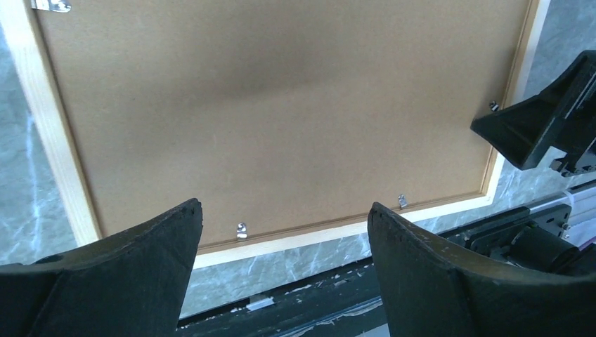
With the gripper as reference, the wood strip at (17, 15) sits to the left.
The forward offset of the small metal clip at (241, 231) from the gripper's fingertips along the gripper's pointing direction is 2 in.
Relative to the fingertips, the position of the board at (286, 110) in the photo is higher.
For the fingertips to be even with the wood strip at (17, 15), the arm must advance 4 in.
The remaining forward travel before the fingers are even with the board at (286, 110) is 5 in.
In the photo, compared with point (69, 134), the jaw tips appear lower.
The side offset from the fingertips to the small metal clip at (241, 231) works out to 2 in left.
